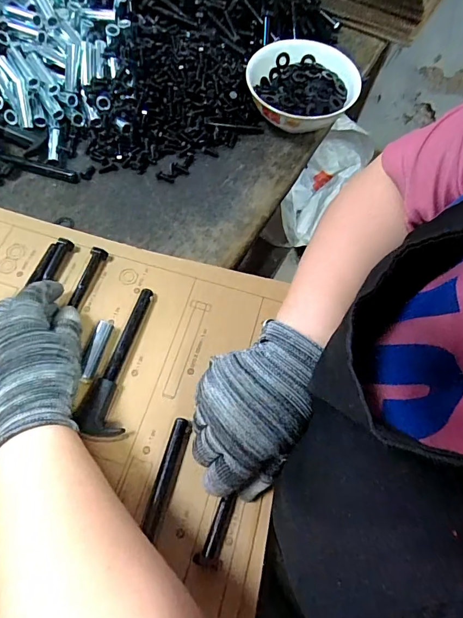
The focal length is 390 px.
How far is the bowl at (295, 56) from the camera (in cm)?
49.4
